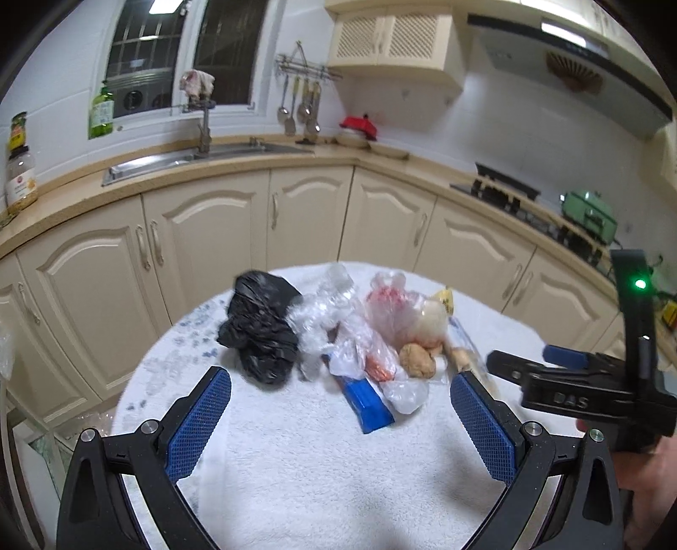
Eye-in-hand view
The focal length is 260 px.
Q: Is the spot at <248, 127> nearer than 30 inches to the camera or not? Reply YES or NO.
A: NO
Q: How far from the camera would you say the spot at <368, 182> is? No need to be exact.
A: around 45 inches
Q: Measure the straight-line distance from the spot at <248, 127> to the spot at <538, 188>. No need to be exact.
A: around 63 inches
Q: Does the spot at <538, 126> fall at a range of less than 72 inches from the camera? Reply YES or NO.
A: YES
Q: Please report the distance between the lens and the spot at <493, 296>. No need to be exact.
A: around 38 inches
